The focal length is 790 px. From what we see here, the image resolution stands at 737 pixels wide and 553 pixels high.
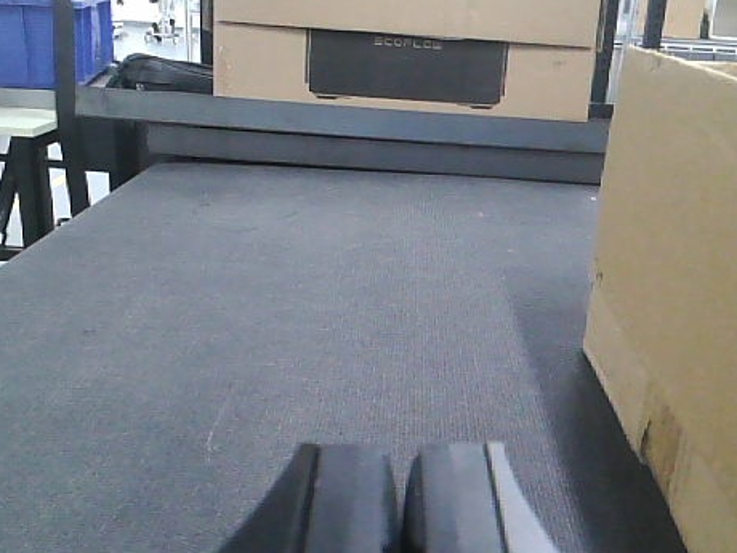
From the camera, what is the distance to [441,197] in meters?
0.962

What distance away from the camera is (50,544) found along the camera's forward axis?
0.342 m

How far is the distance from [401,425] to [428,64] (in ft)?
2.524

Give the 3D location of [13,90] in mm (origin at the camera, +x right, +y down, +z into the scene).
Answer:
(-623, -327, 1412)

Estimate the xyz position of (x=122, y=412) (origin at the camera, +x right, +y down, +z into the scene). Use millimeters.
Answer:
(-137, 76, 447)

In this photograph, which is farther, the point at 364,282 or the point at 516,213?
the point at 516,213

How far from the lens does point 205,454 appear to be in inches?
16.15

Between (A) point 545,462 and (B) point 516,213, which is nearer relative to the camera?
(A) point 545,462

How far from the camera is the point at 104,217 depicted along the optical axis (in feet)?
2.700

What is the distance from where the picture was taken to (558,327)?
59.2 cm

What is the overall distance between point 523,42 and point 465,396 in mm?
744

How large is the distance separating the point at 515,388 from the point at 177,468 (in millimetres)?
213

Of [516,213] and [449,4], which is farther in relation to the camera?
[449,4]

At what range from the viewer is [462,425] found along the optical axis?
0.449 m

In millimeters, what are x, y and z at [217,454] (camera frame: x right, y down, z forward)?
(-78, 92, 411)

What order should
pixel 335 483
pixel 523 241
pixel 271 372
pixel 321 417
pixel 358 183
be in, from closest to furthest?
pixel 335 483
pixel 321 417
pixel 271 372
pixel 523 241
pixel 358 183

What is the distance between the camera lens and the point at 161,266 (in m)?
0.679

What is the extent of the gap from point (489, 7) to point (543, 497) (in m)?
0.843

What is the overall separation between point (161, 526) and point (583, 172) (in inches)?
34.63

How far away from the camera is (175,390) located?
1.556 ft

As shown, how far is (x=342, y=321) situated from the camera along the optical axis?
58.4 centimetres

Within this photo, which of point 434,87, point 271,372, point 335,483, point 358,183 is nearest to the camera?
point 335,483

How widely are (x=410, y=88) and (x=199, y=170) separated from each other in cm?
31.8
